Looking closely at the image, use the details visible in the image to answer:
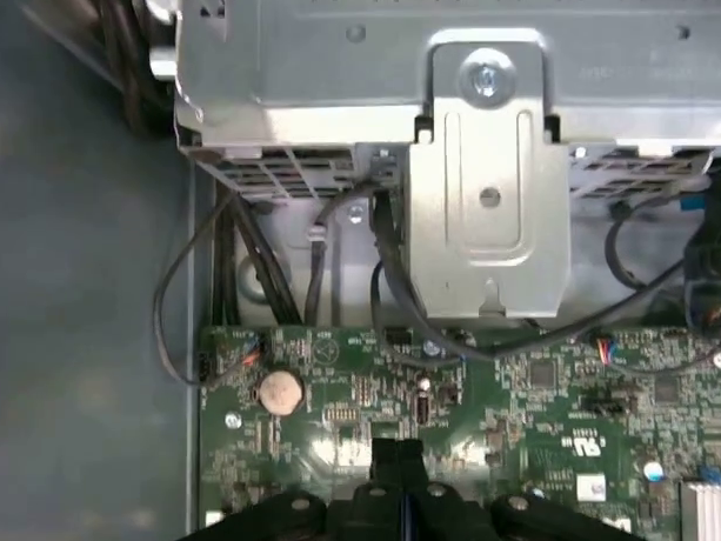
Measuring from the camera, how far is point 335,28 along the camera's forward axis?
0.144 meters

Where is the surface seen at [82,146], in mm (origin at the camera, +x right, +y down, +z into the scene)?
(-82, -36, 137)

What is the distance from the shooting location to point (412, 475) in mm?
123

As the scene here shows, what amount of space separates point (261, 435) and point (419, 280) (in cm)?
12.8

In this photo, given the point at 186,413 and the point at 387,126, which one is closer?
the point at 387,126

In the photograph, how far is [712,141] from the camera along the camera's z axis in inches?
5.62

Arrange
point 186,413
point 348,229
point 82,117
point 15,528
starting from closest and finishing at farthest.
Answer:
point 15,528 < point 82,117 < point 186,413 < point 348,229

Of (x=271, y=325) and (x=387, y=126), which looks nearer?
(x=387, y=126)

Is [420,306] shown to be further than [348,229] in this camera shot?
No

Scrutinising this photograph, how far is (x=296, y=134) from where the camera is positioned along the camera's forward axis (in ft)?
0.476

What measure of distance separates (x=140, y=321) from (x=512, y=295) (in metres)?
0.131

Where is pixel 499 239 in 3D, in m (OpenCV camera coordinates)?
(0.041, -0.009, 0.139)

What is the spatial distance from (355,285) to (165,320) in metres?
0.090

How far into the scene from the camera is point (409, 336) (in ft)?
0.718

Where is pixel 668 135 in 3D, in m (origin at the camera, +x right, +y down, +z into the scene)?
(0.096, -0.042, 0.143)

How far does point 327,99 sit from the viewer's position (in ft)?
0.471

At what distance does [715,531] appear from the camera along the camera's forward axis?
203mm

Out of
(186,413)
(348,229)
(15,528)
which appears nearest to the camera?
(15,528)

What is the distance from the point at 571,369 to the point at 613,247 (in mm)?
60

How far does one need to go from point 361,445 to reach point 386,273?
0.341 ft

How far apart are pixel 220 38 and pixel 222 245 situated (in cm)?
11.4

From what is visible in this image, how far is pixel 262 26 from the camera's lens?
0.144 meters

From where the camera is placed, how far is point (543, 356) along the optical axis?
0.218 m
